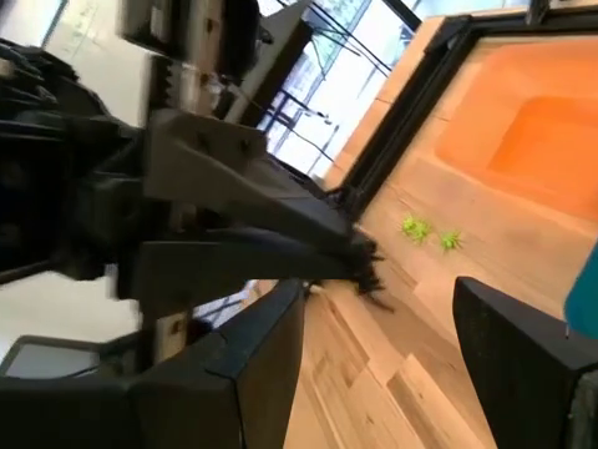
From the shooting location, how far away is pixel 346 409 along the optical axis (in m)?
0.437

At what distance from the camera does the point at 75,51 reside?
104.99 inches

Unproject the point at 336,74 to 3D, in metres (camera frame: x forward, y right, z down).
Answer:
(3.274, 0.315, -1.224)

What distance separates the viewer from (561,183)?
0.331m

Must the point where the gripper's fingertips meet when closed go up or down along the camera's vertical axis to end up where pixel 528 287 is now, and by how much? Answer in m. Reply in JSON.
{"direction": "down", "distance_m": 0.034}

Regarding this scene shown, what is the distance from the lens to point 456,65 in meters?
0.531

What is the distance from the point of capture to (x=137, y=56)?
108.52 inches

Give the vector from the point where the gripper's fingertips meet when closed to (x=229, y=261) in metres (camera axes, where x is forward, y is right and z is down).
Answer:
(0.036, -0.047, -0.006)

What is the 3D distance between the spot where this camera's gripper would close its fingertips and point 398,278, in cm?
36.6

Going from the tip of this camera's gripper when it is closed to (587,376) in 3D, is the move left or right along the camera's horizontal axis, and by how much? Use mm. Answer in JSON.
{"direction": "right", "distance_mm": 18}

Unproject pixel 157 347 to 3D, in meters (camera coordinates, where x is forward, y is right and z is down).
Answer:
(0.174, -0.058, 0.051)

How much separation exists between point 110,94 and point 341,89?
1.607m

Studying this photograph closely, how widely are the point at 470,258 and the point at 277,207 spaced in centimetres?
30.6

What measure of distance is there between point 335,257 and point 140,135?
90 millimetres

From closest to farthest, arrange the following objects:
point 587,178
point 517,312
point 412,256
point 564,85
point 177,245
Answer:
1. point 517,312
2. point 177,245
3. point 587,178
4. point 564,85
5. point 412,256

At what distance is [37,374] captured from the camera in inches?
70.73

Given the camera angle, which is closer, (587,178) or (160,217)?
(160,217)

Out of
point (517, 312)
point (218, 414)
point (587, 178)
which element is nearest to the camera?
point (218, 414)

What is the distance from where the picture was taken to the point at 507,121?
1.343 feet

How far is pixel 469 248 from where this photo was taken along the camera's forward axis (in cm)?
38.7

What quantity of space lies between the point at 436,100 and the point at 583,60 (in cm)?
23.5

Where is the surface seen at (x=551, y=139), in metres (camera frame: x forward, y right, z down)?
(0.357, 0.240, -0.081)

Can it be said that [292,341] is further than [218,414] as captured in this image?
Yes

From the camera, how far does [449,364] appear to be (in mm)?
352

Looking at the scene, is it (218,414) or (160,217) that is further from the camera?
(160,217)

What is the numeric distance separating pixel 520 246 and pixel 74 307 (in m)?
3.619

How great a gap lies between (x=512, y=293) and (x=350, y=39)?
3325mm
